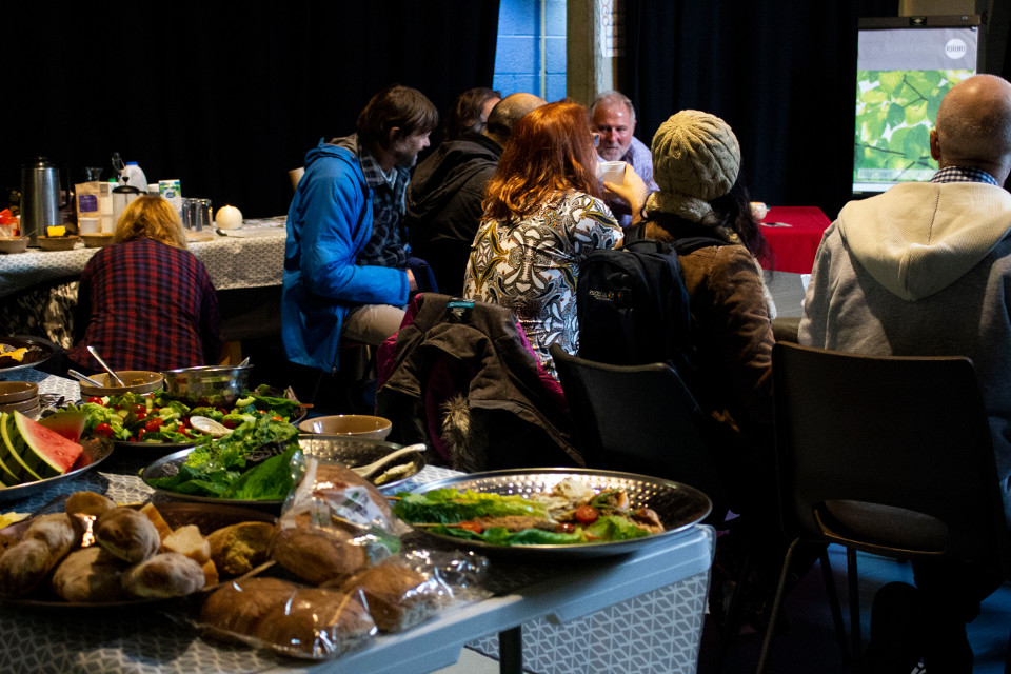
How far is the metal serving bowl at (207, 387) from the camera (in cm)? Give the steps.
Edge pixels: (165, 385), (248, 385)
Physical size parallel to the image plane: about 14.4 cm
Apparent size = 248 - 165 = 83 px
Focal length: about 1000 px
Depth = focal length * physical size / apparent size = 1000 * 14.4 / 83 = 173.5 cm
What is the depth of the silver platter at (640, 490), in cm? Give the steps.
Edge pixels: (411, 523), (702, 521)
Physical size parallel to the image plane: about 35.5 cm
Apparent size = sqrt((702 - 411)^2 + (523 - 521)^2) = 291 px
Depth = focal length * physical size / apparent size = 1000 * 35.5 / 291 = 122.0 cm
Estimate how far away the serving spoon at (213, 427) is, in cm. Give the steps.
Edge pixels: (190, 417), (228, 433)
Physical size parallel to the image plane: about 6.7 cm
Apparent size = sqrt((228 - 190)^2 + (433 - 417)^2) = 41 px
Depth = focal length * physical size / apparent size = 1000 * 6.7 / 41 = 163.4 cm
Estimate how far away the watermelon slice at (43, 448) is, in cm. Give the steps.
Edge pixels: (5, 416), (79, 455)
Physical size parallel to the image plane: about 11.8 cm
Apparent size = sqrt((79 - 5)^2 + (455 - 416)^2) = 84 px
Depth = focal length * physical size / apparent size = 1000 * 11.8 / 84 = 140.5 cm
